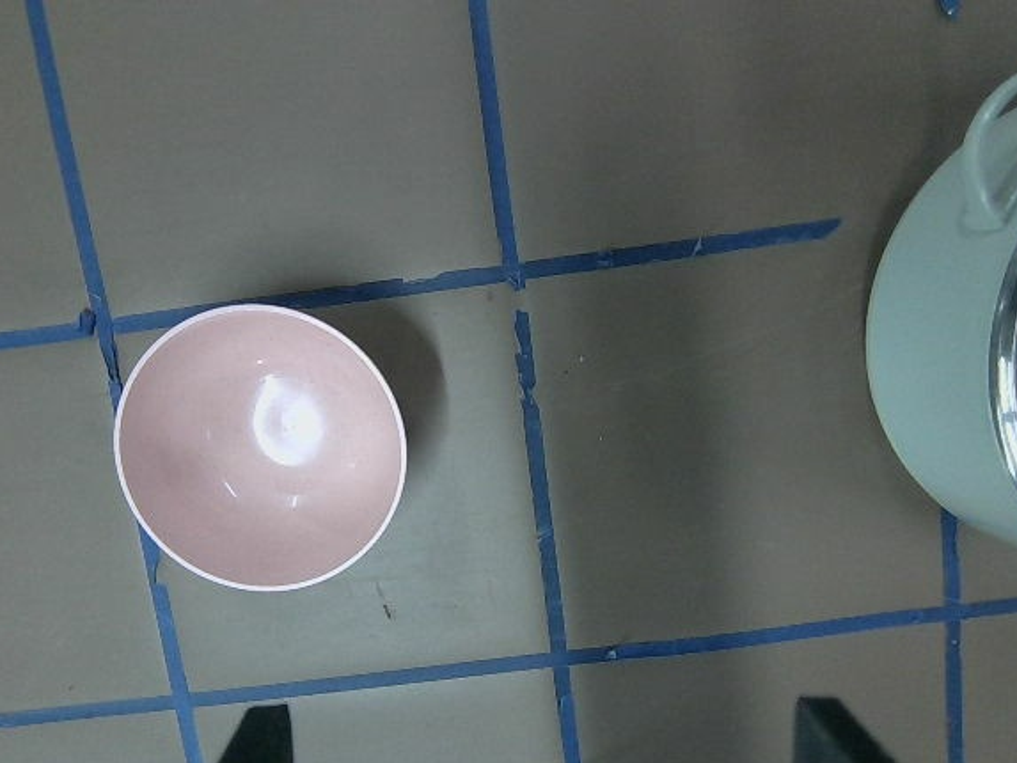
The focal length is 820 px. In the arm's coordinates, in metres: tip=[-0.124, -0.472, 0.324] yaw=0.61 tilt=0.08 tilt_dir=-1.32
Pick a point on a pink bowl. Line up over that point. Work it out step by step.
Pink bowl: at (261, 435)
Spot straight below the gripper: (509, 427)
Error right in the picture ≈ -0.143 m
Error up in the picture ≈ -0.002 m
Picture right, in the arm's axes = (cos(yaw), sin(yaw)) = (cos(0.61), sin(0.61)) = (0.820, 0.573)
Picture up, in the arm's axes = (-sin(yaw), cos(yaw)) = (-0.573, 0.820)
Move = error right · picture right + error up · picture up = -0.143 · (0.820, 0.573) + (-0.002) · (-0.573, 0.820) = (-0.116, -0.084) m
New position = tip + move = (-0.124, -0.472) + (-0.116, -0.084) = (-0.240, -0.556) m
Distance to move = √((-0.116)² + (-0.084)²) = 0.143 m
Lined up before moving (within 0.02 m)? 0.143 ≥ 0.02, so no
